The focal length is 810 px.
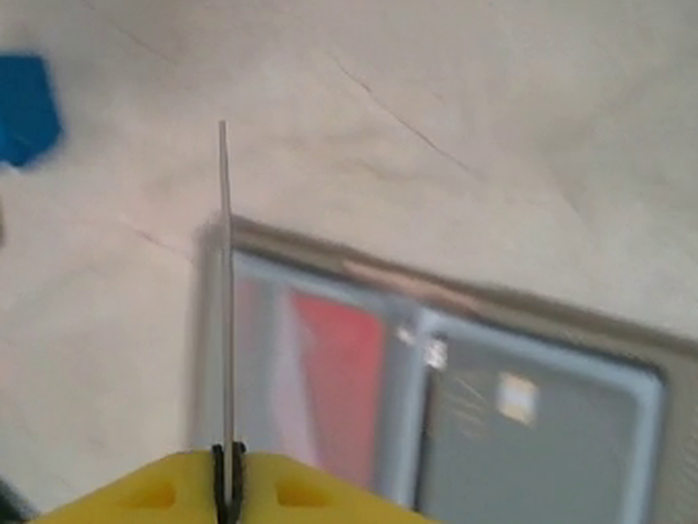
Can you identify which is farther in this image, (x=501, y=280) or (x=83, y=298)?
(x=83, y=298)

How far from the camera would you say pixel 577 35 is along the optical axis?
20.4 cm

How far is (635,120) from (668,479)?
0.083 metres

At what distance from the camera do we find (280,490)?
82 mm

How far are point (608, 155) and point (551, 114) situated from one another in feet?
0.056

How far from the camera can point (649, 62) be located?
19.6cm

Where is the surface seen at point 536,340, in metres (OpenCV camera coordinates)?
(0.046, 0.019, 0.215)

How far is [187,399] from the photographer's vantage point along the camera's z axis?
0.988 feet

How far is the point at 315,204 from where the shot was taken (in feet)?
0.837

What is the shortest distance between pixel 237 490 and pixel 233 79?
20.7cm

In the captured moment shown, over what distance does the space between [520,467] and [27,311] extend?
0.769 feet

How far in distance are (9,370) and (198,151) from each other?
16.8cm

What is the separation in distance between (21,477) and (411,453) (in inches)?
8.93

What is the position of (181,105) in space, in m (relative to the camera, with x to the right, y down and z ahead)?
(-0.060, -0.056, 0.282)

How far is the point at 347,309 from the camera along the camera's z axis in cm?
24.6

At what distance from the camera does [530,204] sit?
21.7 cm

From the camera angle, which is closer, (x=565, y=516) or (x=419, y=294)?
(x=565, y=516)

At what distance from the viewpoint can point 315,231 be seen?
10.11 inches

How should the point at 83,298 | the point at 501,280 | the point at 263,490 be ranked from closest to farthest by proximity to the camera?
the point at 263,490 → the point at 501,280 → the point at 83,298

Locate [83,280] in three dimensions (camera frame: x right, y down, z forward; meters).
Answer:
(-0.111, 0.008, 0.328)

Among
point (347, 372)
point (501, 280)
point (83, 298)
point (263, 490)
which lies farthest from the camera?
point (83, 298)

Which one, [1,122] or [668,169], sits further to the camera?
[1,122]

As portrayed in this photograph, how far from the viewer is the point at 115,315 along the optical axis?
31.9cm
